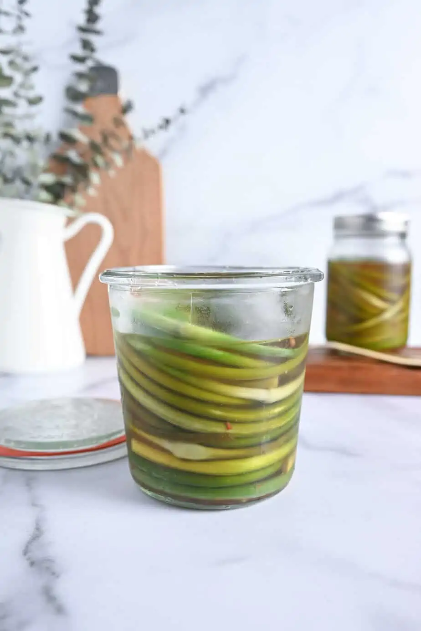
The pitcher handle is roughly 4 cm across.
Based on the photo, the length of the metal screw lid seen at [371, 224] is estimated at 6 cm.
The estimated length of the pitcher handle is 9 cm.
